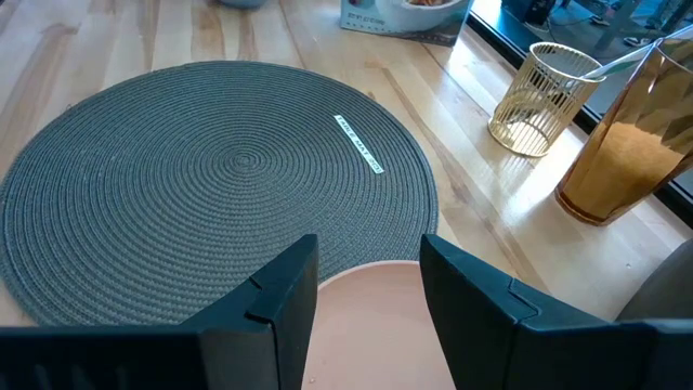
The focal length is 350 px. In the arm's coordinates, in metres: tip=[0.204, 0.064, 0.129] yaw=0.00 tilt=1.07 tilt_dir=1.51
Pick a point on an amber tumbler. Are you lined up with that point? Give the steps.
Amber tumbler: at (633, 156)
Where the gripper would land, going straight down: (336, 376)
Gap right in the image: about 0.240 m
Gap up in the image: about 0.157 m
Image right, in the arm's axes = (cos(yaw), sin(yaw)) = (cos(0.00), sin(0.00)) = (1.000, 0.000)
Image up, in the arm's axes = (-sin(yaw), cos(yaw)) = (0.000, 1.000)
Move = gap right * image right + gap up * image up = 0.240 * (1.000, 0.000) + 0.157 * (0.000, 1.000) = (0.240, 0.157) m
New position = tip + move = (0.204, 0.064) + (0.240, 0.157) = (0.444, 0.221) m
Distance to move = sqrt(0.240^2 + 0.157^2) = 0.287 m
Lined up (within 0.02 m)? 0.287 >= 0.02, so no
